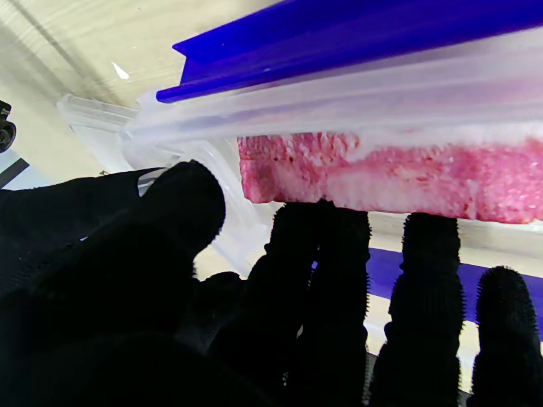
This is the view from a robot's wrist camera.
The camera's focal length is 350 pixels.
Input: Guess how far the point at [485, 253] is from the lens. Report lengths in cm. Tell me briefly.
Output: Estimated at 17.8 centimeters.
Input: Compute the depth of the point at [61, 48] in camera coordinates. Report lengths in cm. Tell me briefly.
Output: The point at [61, 48] sits about 24.6 centimeters away.
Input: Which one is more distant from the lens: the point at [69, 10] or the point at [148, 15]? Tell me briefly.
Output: the point at [69, 10]
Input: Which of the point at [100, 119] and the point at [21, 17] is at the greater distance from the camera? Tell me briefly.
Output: That's the point at [100, 119].
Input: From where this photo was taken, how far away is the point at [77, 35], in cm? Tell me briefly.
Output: Roughly 22.3 centimeters from the viewpoint.
